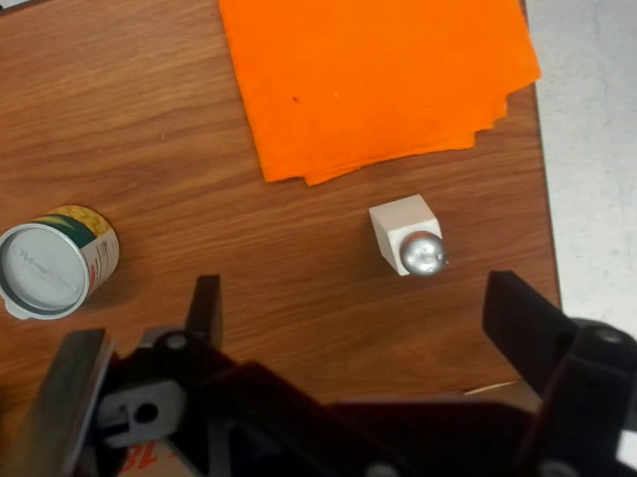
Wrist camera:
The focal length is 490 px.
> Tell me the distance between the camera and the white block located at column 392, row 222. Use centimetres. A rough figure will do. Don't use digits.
Thirty-one centimetres.
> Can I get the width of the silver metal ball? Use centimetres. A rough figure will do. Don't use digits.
Three centimetres.
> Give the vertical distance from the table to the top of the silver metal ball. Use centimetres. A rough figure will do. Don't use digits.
Seven centimetres.
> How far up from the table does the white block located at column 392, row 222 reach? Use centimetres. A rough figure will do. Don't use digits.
Five centimetres.
